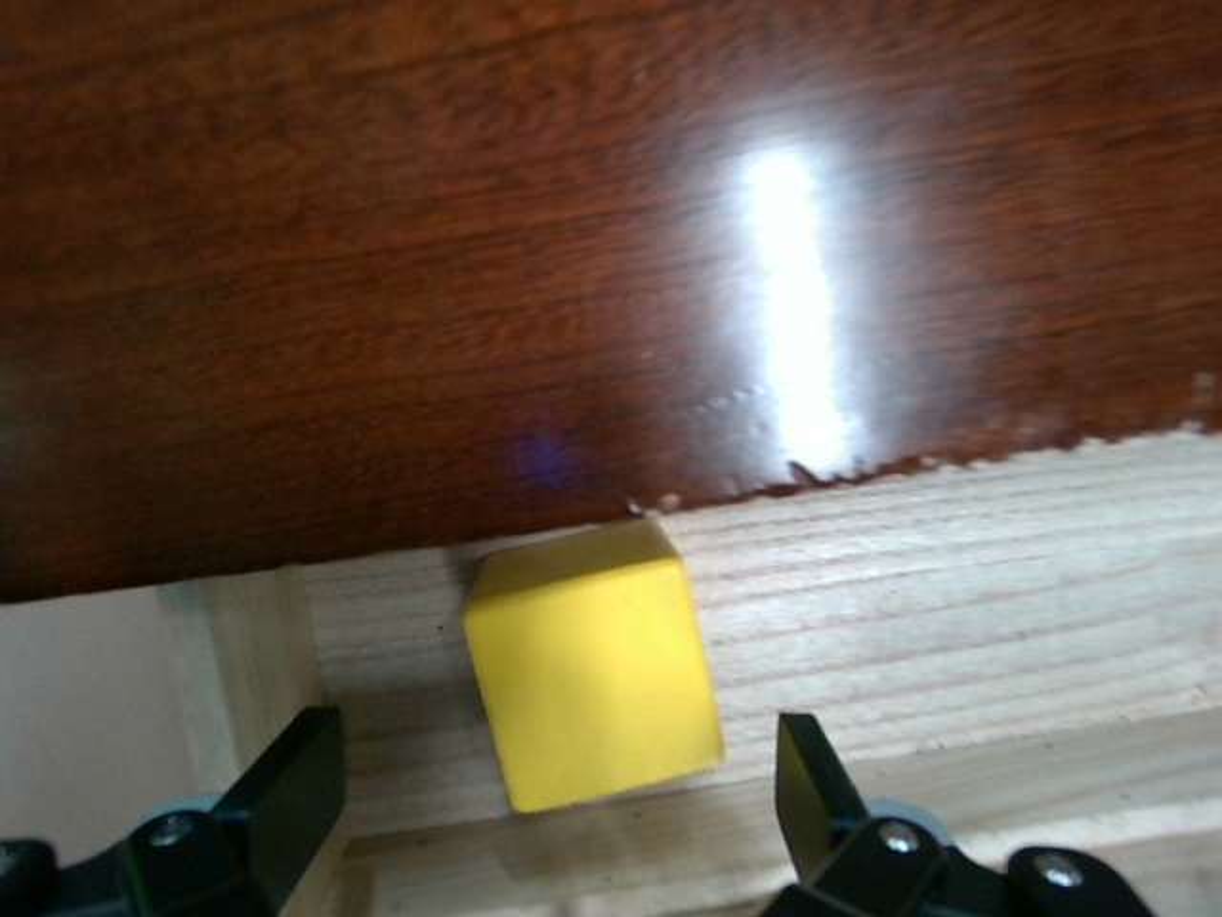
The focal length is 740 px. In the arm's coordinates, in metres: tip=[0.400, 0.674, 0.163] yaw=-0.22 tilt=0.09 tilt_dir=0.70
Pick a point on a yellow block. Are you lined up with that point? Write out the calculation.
Yellow block: pixel (583, 635)
Going straight down, the gripper lands at: (567, 730)
Gap right in the picture ≈ 0.003 m
Gap up in the picture ≈ 0.021 m
Picture right, in the arm's axes = (cos(yaw), sin(yaw)) = (cos(-0.22), sin(-0.22)) = (0.976, -0.218)
Picture up, in the arm's axes = (-sin(yaw), cos(yaw)) = (0.218, 0.976)
Move = gap right × picture right + gap up × picture up = 0.003 × (0.976, -0.218) + 0.021 × (0.218, 0.976) = (0.008, 0.020) m
Target = tip + move = (0.400, 0.674) + (0.008, 0.020) = (0.408, 0.694) m
Length of the move = √(0.008² + 0.020²) = 0.022 m
Lined up (within 0.02 m)? 0.022 ≥ 0.02, so no
